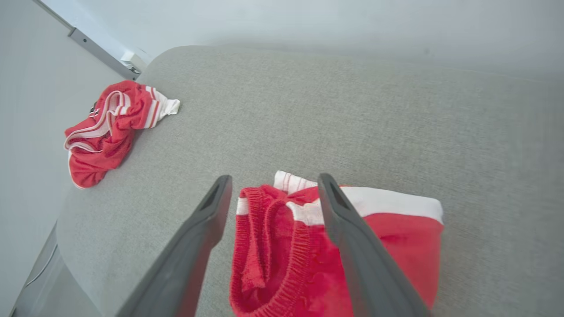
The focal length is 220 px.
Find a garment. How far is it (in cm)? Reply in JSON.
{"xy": [132, 106], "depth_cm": 35.0}
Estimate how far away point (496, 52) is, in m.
0.310
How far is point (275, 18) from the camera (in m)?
0.440
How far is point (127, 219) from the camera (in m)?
0.323
